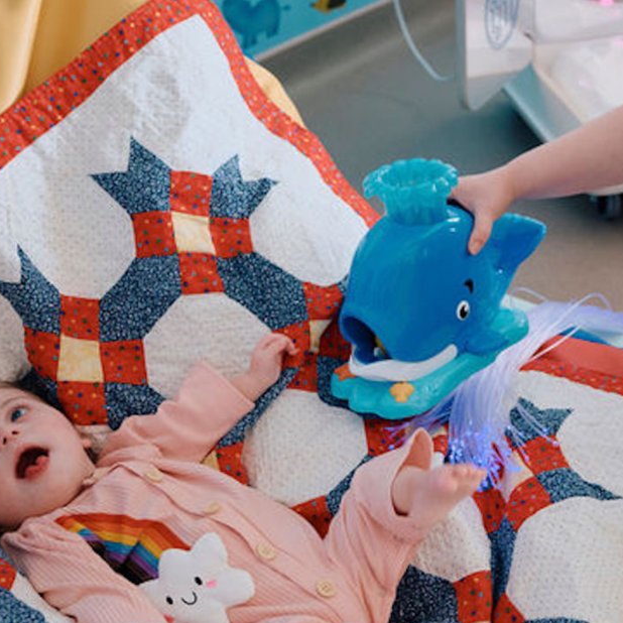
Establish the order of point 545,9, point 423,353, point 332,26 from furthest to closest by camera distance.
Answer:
point 332,26
point 545,9
point 423,353

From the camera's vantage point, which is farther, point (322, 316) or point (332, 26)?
point (332, 26)

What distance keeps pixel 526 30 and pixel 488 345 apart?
1.06 metres

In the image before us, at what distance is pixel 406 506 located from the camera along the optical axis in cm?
114

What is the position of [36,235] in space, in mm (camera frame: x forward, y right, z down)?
(1324, -311, -86)

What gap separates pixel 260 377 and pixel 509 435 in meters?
0.28

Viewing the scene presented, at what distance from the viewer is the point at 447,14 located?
306 cm

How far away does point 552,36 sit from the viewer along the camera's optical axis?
2337 millimetres

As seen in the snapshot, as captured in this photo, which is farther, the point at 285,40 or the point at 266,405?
the point at 285,40

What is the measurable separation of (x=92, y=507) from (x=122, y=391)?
158 millimetres

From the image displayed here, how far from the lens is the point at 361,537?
1170mm

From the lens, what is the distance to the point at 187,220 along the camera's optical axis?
1364 millimetres

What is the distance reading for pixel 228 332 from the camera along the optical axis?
1.36 m

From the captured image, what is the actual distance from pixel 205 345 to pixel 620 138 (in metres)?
0.51

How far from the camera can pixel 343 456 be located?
51.2 inches

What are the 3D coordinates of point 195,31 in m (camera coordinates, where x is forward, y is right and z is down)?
(1.41, -0.14, -0.34)

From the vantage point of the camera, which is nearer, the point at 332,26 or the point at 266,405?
the point at 266,405

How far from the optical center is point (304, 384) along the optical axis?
54.0 inches

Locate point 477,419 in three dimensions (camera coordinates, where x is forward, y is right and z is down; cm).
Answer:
(131, 18, 12)

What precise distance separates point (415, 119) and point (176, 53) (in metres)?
1.26

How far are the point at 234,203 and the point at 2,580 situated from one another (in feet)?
1.67

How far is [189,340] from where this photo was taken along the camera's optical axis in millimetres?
1353

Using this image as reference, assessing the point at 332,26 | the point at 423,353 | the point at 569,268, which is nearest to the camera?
the point at 423,353
